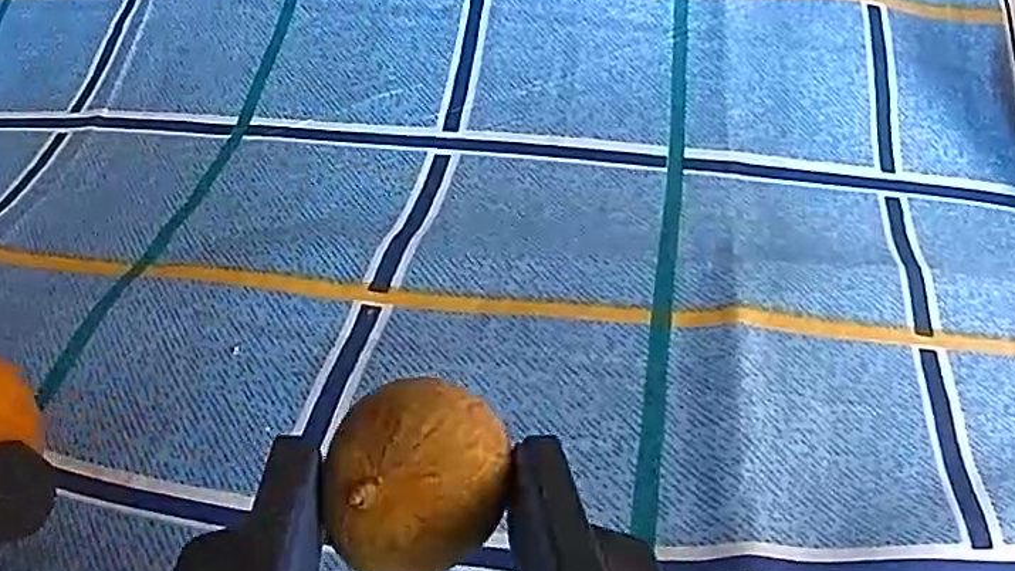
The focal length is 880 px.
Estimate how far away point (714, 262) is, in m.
0.242
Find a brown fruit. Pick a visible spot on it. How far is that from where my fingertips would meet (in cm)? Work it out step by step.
Where the fingertips would meet: at (416, 478), depth ≈ 12.9 cm
Brown fruit: at (416, 460), depth ≈ 10.8 cm
Ahead = object depth − fingertip depth = 10.8 − 12.9 = -2.1 cm
Right of the fingertips ≈ 0.0 cm
Down from the fingertips ≈ -0.8 cm
Distance = √(ahead² + right² + down²) = √((-2.1)² + 0.0² + (-0.8)²) = 2.2 cm
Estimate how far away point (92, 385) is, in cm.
22.2
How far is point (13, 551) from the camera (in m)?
0.178
